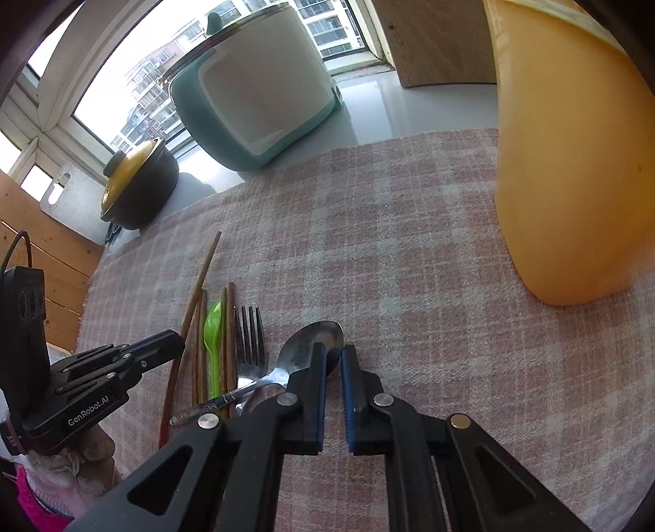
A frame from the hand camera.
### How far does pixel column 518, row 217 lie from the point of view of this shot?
9.5 cm.

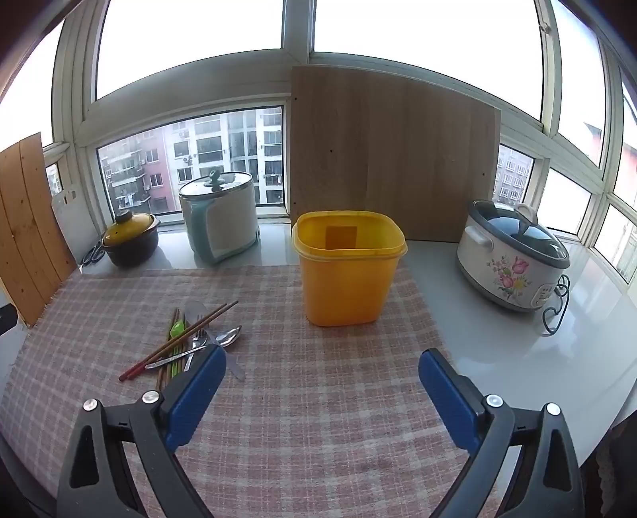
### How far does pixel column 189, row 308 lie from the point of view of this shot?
38.1 cm.

